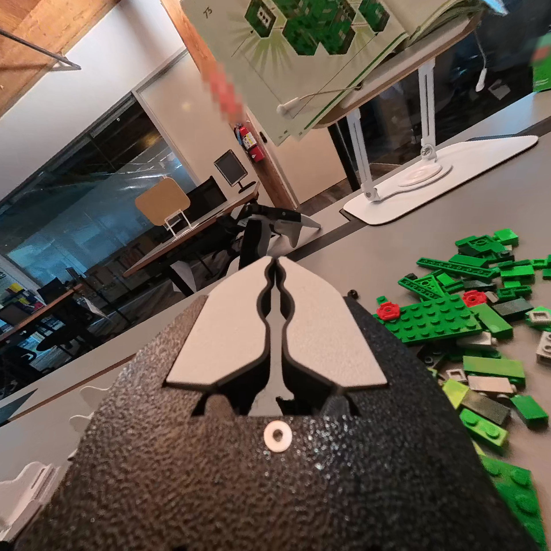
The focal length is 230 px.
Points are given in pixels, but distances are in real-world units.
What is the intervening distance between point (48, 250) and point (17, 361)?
2.203m

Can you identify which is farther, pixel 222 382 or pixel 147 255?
pixel 147 255

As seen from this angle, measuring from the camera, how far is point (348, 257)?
30.7 cm

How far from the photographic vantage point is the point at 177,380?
0.064 m

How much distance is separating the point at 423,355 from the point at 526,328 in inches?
2.34

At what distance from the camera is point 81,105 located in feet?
10.150

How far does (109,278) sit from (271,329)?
522.2 centimetres

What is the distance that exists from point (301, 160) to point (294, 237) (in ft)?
11.620

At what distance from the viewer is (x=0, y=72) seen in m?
2.830

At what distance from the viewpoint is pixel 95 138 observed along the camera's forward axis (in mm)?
3344

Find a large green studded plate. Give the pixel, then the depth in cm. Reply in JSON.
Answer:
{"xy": [432, 322], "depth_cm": 14.9}

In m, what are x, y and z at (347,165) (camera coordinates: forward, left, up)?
(1.411, -0.440, 0.672)

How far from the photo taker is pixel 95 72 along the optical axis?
2942 millimetres

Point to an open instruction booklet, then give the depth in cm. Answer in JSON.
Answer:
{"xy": [298, 59], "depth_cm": 25.4}

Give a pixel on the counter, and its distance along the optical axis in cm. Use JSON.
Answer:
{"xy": [343, 268], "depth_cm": 29.2}

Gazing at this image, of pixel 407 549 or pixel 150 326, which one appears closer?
pixel 407 549

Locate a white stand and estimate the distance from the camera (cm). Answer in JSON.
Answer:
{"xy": [426, 167], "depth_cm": 37.6}

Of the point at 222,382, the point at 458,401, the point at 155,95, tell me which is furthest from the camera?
the point at 155,95

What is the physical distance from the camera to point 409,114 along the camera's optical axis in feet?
7.362

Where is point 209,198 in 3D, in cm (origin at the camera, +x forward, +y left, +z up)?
(260.3, 74.5, 86.4)

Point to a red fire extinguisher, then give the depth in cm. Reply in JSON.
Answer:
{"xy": [252, 143], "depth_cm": 207.6}

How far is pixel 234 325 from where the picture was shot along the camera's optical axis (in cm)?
8.2
